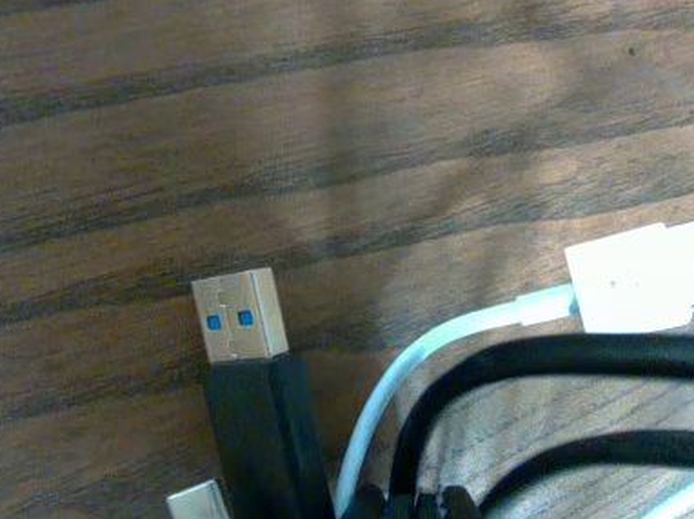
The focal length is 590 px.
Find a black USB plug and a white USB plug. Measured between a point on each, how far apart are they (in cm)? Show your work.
Black USB plug: pixel (257, 392), depth ≈ 8.3 cm
White USB plug: pixel (656, 273), depth ≈ 9.4 cm
Difference in the image plane ≈ 6.3 cm
Depth difference = 9.4 - 8.3 = 1.1 cm
Straight-line distance = √(difference in the image plane² + depth difference²) = √(6.3² + 1.1²) = 6.4 cm
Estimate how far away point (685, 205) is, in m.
0.120
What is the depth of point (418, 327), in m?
0.102
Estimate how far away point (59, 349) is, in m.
0.081
